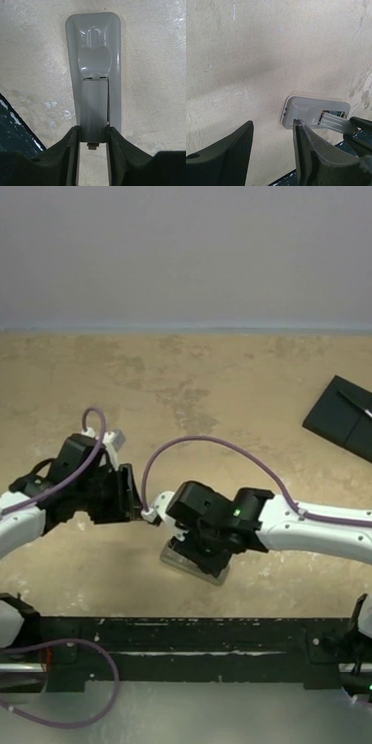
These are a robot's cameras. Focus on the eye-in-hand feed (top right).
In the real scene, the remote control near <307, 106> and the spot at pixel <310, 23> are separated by 4.4 inches, point to point.
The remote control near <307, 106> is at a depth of 9.3 inches.
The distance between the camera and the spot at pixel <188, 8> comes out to 5.9 inches.
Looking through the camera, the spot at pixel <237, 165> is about 3.8 inches away.
